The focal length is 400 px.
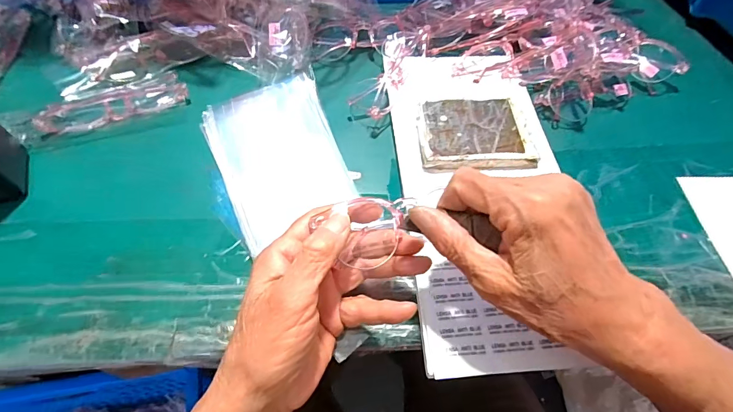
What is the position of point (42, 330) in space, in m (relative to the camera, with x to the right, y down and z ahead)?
(-0.221, 0.085, 0.273)

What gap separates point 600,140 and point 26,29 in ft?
1.91

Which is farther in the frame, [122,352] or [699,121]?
[699,121]

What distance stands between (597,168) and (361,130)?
0.22 m

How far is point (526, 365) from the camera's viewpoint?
0.26m

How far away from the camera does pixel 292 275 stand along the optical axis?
216 millimetres

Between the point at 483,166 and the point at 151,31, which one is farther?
the point at 151,31

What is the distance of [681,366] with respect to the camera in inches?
8.12

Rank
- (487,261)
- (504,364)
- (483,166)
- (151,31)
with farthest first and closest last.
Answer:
(151,31), (483,166), (504,364), (487,261)

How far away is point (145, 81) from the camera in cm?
38.5

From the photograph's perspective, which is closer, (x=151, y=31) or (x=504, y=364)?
(x=504, y=364)

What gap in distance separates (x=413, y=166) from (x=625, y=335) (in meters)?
0.20

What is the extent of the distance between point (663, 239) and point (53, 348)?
0.46 m

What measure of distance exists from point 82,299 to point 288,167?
178mm

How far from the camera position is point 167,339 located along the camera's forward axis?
273 millimetres

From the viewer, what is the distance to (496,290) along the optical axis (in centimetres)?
21.3

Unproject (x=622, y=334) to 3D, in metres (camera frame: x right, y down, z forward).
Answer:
(0.131, 0.066, 0.205)

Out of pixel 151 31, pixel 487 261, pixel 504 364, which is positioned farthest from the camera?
pixel 151 31

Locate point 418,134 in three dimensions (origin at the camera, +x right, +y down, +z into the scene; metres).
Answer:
(0.046, -0.063, 0.354)

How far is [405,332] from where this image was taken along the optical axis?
0.922 ft

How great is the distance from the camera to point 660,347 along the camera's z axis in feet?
0.68

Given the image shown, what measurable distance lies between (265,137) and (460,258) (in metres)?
0.22

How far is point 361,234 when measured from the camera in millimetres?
266
